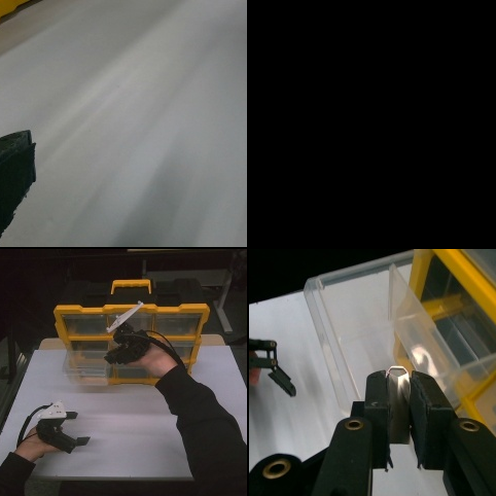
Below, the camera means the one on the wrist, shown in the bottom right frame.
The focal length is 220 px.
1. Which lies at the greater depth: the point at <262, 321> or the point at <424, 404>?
point at <262, 321>
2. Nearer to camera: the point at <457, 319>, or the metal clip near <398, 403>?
metal clip near <398, 403>
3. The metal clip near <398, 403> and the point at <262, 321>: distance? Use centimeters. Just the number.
40.1
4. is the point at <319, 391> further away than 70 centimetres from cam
No
